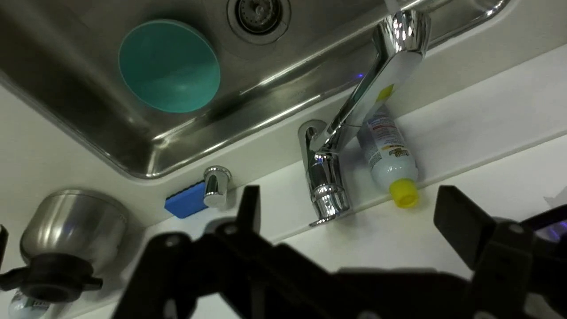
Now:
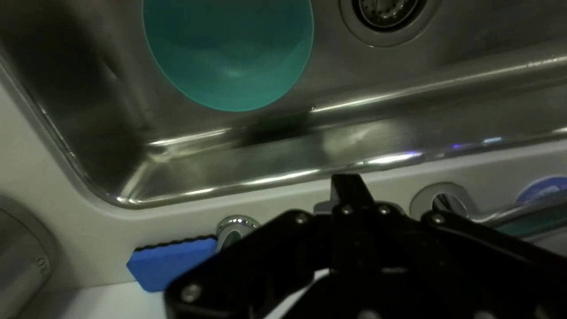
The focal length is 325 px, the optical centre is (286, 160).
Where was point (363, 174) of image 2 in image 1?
[268, 128]
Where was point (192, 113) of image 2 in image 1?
[171, 113]
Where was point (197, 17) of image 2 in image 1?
[153, 60]
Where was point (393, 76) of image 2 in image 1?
[282, 57]
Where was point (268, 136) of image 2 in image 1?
[219, 115]
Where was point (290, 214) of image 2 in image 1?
on the gripper
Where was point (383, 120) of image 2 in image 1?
[281, 88]
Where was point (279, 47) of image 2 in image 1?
[206, 62]
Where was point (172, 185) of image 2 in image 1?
[173, 160]
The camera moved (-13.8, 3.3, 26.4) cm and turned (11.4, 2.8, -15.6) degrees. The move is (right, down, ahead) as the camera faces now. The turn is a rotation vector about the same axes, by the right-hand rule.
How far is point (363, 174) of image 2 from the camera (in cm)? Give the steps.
Match in image 1: (268, 128)
Lens distortion: small
Corrected for the turn = (268, 128) rotated by (-11.4, -2.8, 15.6) degrees = (253, 186)
Parallax in x = 253 − 363 = -110 px
Pixels from centre = 253 − 286 = -33 px
Depth = (focal length × move right − pixels from centre × move ahead) ÷ parallax = (325 × (-13.8) − (-33) × 26.4) ÷ (-110) = (-4485 − (-871.2)) ÷ (-110) = -3613.8 ÷ (-110) = 32.9 cm
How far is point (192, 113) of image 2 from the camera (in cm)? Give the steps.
Match in image 1: (171, 113)
Lens distortion: small
Corrected for the turn = (171, 113) rotated by (-11.4, -2.8, 15.6) degrees = (163, 146)
Parallax in y = 146 − 113 = 33 px
Pixels from centre = 146 − 160 = -14 px
Depth = (focal length × move down − pixels from centre × move ahead) ÷ parallax = (325 × 3.3 − (-14) × 26.4) ÷ 33 = (1072.5 − (-369.6)) ÷ 33 = 1442.1 ÷ 33 = 43.7 cm
